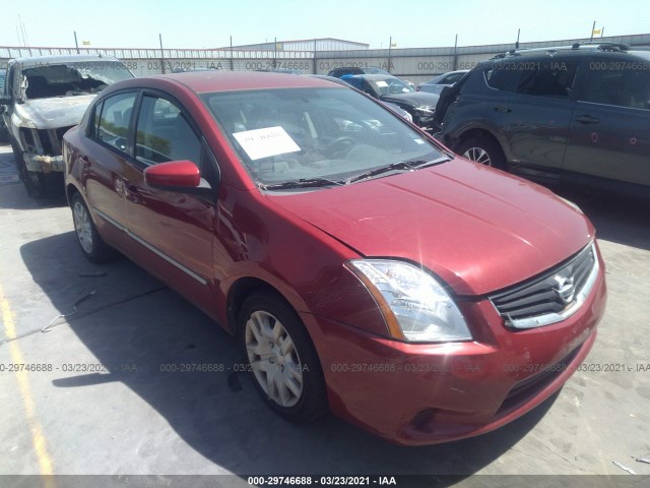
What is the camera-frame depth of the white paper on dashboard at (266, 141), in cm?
285.5
